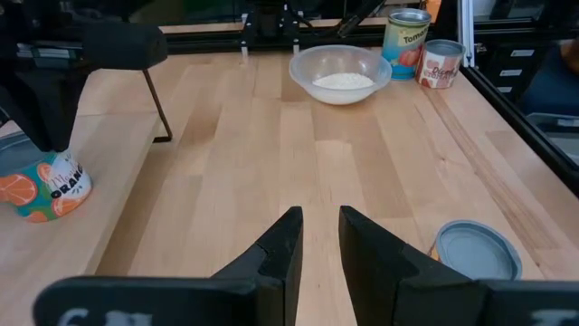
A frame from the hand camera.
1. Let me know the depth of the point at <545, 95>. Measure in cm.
104.1 centimetres
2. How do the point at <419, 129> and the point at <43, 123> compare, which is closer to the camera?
the point at <43, 123>
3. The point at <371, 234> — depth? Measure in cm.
8.0 centimetres
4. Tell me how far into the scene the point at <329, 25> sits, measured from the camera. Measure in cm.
69.3 centimetres
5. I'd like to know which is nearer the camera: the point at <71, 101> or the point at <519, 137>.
the point at <71, 101>
